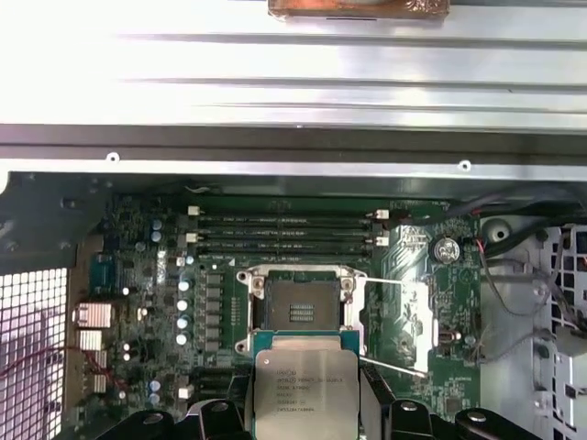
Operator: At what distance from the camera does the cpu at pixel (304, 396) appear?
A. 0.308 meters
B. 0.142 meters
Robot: B. 0.142 meters
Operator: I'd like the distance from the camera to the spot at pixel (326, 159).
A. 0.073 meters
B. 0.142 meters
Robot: B. 0.142 meters
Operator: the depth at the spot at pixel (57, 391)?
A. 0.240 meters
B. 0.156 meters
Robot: A. 0.240 meters
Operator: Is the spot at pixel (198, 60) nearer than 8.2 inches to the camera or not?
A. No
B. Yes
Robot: A. No
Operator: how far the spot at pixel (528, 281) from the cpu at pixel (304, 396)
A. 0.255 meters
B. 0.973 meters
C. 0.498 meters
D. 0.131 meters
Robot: A. 0.255 meters
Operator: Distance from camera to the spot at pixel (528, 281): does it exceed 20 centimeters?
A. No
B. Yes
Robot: B. Yes
